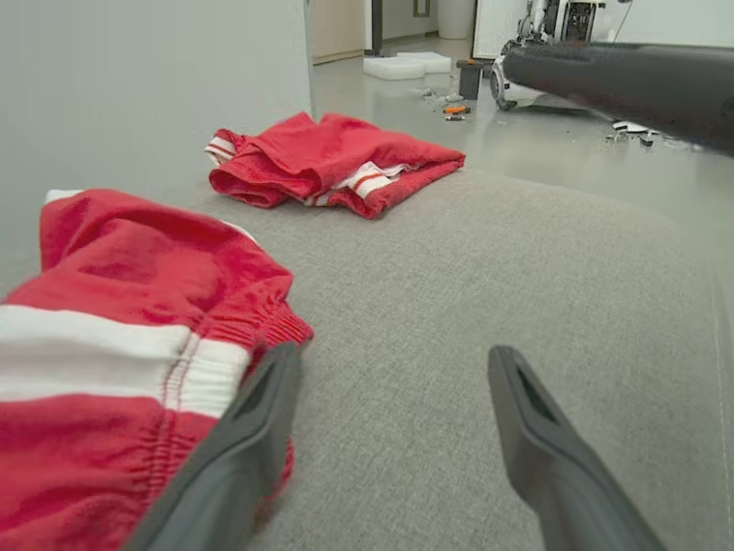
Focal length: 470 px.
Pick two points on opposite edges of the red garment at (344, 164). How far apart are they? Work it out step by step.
Actual span ≈ 22.6 cm
Endpoints: (207, 151), (445, 175)
Apparent span = √((445 - 207)² + (175 - 151)²) = 239 px
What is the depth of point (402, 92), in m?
2.66
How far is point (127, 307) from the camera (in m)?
0.13
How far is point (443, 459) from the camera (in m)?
0.19
